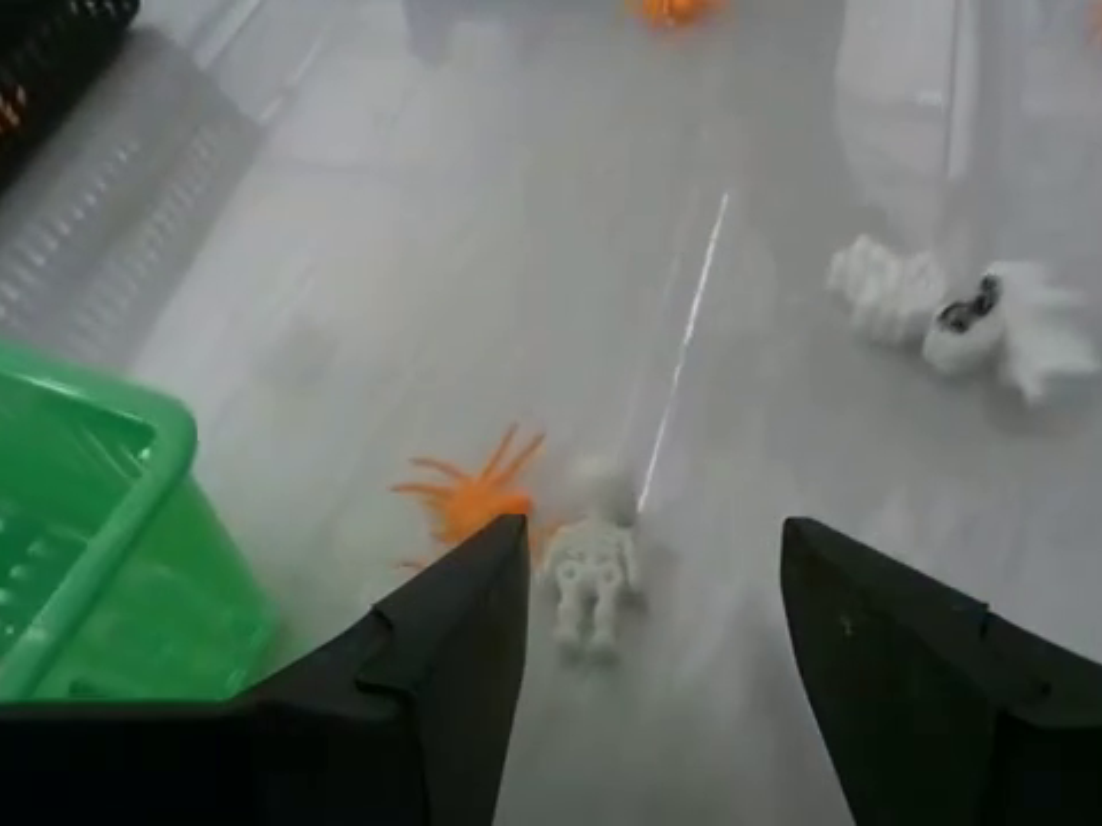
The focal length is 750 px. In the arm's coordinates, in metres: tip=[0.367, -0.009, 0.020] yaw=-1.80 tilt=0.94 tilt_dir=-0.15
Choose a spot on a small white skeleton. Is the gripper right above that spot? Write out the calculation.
Small white skeleton: pixel (591, 570)
Spot straight below the gripper: (662, 604)
Gap right in the picture ≈ -0.011 m
Gap up in the picture ≈ 0.005 m
Picture right, in the arm's axes = (cos(yaw), sin(yaw)) = (cos(-1.80), sin(-1.80)) = (-0.227, -0.974)
Picture up, in the arm's axes = (-sin(yaw), cos(yaw)) = (0.974, -0.227)
Move = gap right × picture right + gap up × picture up = -0.011 × (-0.227, -0.974) + 0.005 × (0.974, -0.227) = (0.007, 0.010) m
New position = tip + move = (0.367, -0.009) + (0.007, 0.010) = (0.374, 0.001) m
Distance to move = √(0.007² + 0.010²) = 0.012 m
Lined up (within 0.02 m)? 0.012 < 0.02, so yes
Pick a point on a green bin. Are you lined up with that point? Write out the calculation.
Green bin: pixel (35, 524)
Spot straight below the gripper: (662, 604)
Gap right in the picture ≈ -0.126 m
Gap up in the picture ≈ 0.020 m
Picture right, in the arm's axes = (cos(yaw), sin(yaw)) = (cos(-1.80), sin(-1.80)) = (-0.227, -0.974)
Picture up, in the arm's axes = (-sin(yaw), cos(yaw)) = (0.974, -0.227)
Move = gap right × picture right + gap up × picture up = -0.126 × (-0.227, -0.974) + 0.020 × (0.974, -0.227) = (0.048, 0.118) m
New position = tip + move = (0.367, -0.009) + (0.048, 0.118) = (0.415, 0.109) m
Distance to move = √(0.048² + 0.118²) = 0.127 m
Lined up (within 0.02 m)? 0.127 ≥ 0.02, so no
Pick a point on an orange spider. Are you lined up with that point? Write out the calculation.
Orange spider: pixel (462, 505)
Spot straight below the gripper: (662, 604)
Gap right in the picture ≈ -0.036 m
Gap up in the picture ≈ 0.019 m
Picture right, in the arm's axes = (cos(yaw), sin(yaw)) = (cos(-1.80), sin(-1.80)) = (-0.227, -0.974)
Picture up, in the arm's axes = (-sin(yaw), cos(yaw)) = (0.974, -0.227)
Move = gap right × picture right + gap up × picture up = -0.036 × (-0.227, -0.974) + 0.019 × (0.974, -0.227) = (0.027, 0.031) m
New position = tip + move = (0.367, -0.009) + (0.027, 0.031) = (0.394, 0.022) m
Distance to move = √(0.027² + 0.031²) = 0.041 m
Lined up (within 0.02 m)? 0.041 ≥ 0.02, so no
